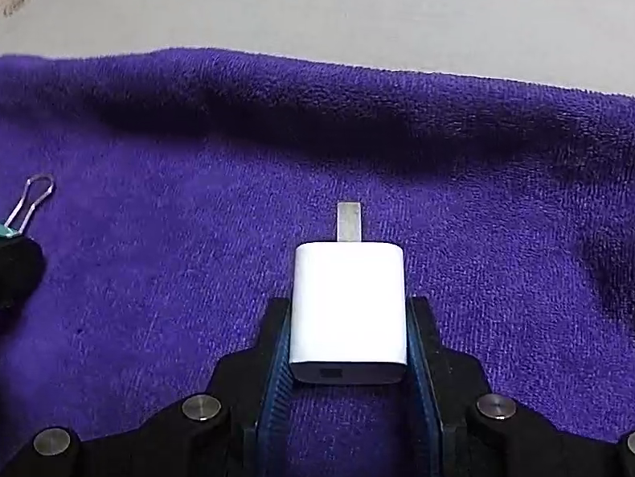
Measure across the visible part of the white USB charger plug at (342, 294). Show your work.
Actual size ≈ 2.5 cm
Endpoints: (292, 294), (406, 294)
Size in pixels = 406 − 292 = 114 px
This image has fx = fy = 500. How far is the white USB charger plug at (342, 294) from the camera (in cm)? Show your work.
Depth = focal length × actual size / size in pixels = 500 × 2.5 / 114 = 11.0 cm
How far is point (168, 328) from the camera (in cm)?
13.3
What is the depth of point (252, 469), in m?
0.07
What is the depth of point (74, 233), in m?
0.15
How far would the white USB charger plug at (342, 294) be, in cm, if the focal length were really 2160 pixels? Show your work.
Depth = focal length × actual size / size in pixels = 2160 × 2.5 / 114 = 47.4 cm
